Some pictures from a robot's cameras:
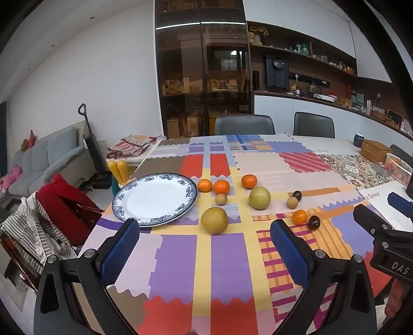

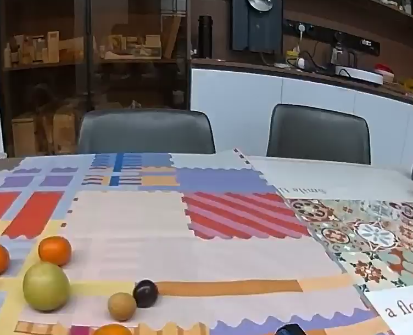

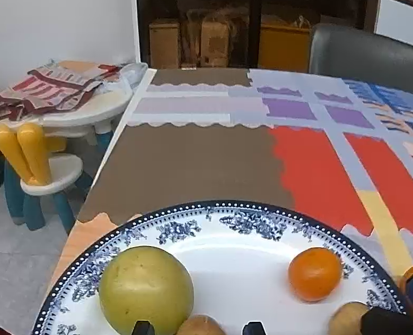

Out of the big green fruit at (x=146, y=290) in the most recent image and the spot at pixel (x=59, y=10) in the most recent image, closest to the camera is the big green fruit at (x=146, y=290) in the most recent image.
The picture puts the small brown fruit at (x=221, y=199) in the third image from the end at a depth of 34cm.
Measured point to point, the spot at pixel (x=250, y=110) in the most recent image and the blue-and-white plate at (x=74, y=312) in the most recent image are 33cm apart.
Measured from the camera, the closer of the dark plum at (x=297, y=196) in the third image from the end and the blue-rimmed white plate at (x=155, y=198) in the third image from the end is the dark plum.
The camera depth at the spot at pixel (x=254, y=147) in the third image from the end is 66cm.
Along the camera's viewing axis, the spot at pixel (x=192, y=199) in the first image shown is 35cm out.
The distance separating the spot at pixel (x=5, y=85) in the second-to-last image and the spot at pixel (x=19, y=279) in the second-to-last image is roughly 127cm.
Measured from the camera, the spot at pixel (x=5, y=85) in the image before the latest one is 128cm away.
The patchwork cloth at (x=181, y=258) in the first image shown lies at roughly 24cm from the camera.
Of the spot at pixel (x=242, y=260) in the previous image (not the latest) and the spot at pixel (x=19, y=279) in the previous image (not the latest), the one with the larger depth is the spot at pixel (x=242, y=260) in the previous image (not the latest).
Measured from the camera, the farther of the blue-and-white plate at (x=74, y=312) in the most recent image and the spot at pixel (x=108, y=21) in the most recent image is the spot at pixel (x=108, y=21) in the most recent image.
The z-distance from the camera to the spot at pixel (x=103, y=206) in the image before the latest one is 53cm.
